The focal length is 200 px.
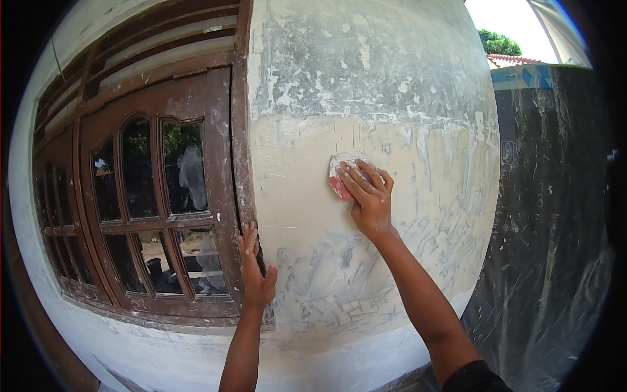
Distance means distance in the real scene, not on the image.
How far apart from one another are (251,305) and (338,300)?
22.2 centimetres

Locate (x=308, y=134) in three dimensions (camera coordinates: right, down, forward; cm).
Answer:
(-0.9, -12.5, 36.6)

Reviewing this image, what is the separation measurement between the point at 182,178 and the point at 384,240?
17.04 inches

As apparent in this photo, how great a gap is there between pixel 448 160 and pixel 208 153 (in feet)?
1.969

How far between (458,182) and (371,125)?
1.136 ft

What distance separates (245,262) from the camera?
0.366 meters

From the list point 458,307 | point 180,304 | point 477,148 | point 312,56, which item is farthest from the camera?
point 458,307

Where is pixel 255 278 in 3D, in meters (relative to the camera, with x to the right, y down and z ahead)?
(-0.112, 0.151, 0.357)

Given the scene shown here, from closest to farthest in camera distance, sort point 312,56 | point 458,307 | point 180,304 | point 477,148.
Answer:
point 312,56
point 180,304
point 477,148
point 458,307

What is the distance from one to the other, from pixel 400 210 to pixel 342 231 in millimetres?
155

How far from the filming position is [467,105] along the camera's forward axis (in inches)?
17.64

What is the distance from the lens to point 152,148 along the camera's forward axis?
32.9cm

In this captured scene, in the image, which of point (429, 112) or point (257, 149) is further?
point (429, 112)

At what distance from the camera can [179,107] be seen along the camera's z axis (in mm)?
320

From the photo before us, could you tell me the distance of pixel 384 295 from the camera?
1.646ft

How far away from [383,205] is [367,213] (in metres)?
0.035

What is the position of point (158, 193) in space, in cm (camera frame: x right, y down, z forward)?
(-34.3, -1.6, 34.9)

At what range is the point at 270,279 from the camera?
0.349 meters

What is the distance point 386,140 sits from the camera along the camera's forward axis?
407 millimetres

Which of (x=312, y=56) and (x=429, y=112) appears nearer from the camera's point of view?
(x=312, y=56)

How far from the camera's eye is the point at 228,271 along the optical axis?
1.379 feet

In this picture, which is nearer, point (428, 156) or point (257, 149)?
point (257, 149)

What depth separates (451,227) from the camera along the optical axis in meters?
0.516
